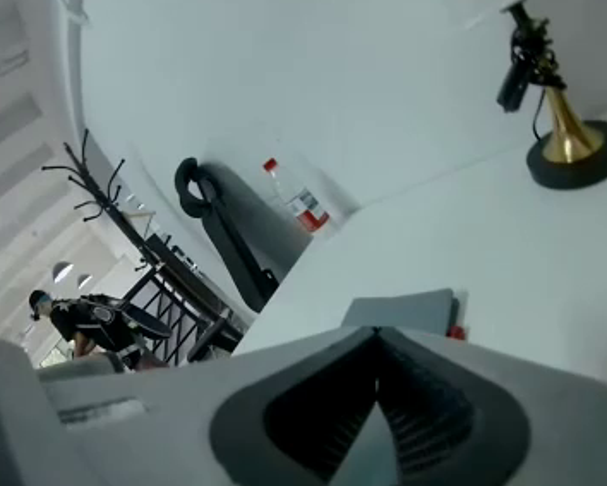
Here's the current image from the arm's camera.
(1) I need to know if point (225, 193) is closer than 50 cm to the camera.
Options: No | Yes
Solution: No
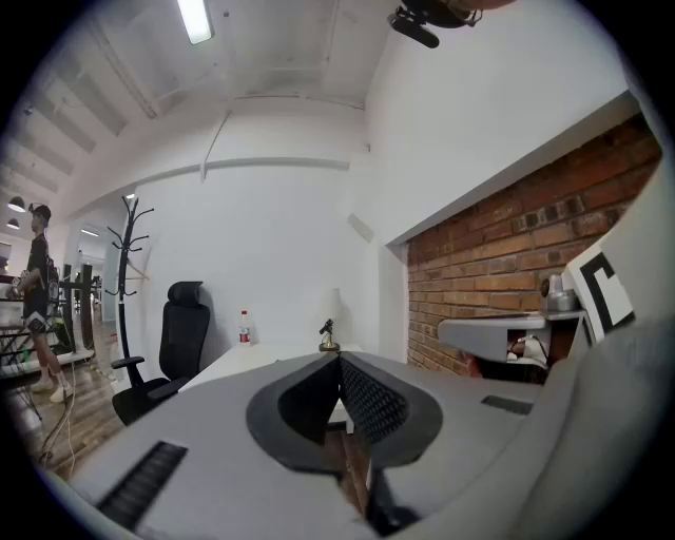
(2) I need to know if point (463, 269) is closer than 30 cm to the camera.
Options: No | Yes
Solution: No
